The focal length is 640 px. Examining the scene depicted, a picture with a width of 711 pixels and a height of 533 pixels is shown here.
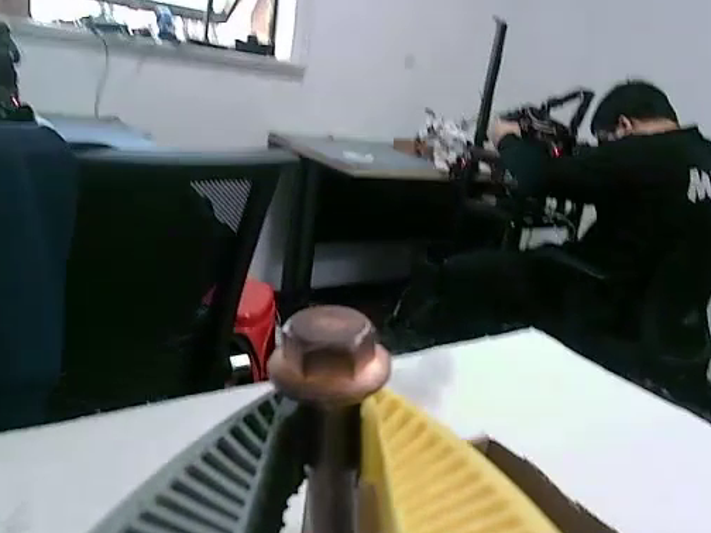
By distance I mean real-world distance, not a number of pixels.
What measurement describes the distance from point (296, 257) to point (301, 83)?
59.5 centimetres

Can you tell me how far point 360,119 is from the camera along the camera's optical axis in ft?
7.661

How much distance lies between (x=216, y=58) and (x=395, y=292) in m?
1.105

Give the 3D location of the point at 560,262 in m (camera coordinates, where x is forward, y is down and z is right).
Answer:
(1.656, -0.009, 0.536)

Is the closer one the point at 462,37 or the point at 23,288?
the point at 23,288

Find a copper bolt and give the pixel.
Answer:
(327, 353)

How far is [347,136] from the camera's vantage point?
2330mm

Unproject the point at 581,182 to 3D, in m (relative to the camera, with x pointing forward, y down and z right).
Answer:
(1.547, -0.205, 0.552)

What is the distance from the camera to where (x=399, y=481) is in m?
0.095

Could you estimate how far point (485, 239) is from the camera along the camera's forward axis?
2120 mm

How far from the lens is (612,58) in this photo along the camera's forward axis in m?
2.353

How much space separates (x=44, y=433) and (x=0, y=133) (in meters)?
0.230

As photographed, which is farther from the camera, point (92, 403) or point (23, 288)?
point (92, 403)

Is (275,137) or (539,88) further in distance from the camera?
(539,88)

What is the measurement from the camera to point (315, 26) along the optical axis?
2.142m

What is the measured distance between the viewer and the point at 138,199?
1.934ft

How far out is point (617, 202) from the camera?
1519 millimetres

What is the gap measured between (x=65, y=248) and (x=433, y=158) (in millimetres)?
1747
